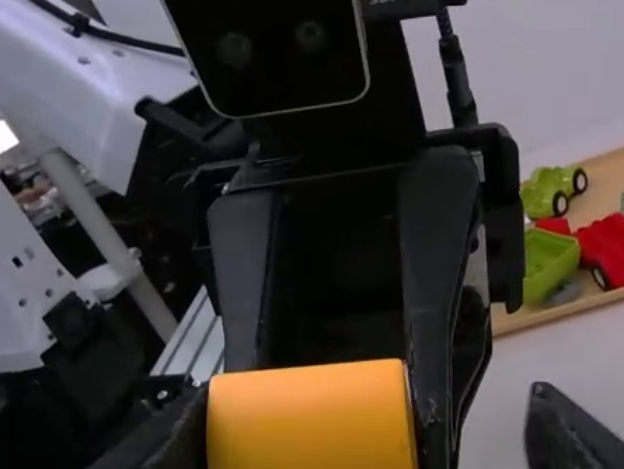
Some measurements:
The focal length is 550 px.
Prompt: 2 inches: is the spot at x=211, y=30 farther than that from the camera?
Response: yes

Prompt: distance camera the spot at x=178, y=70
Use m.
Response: 0.286

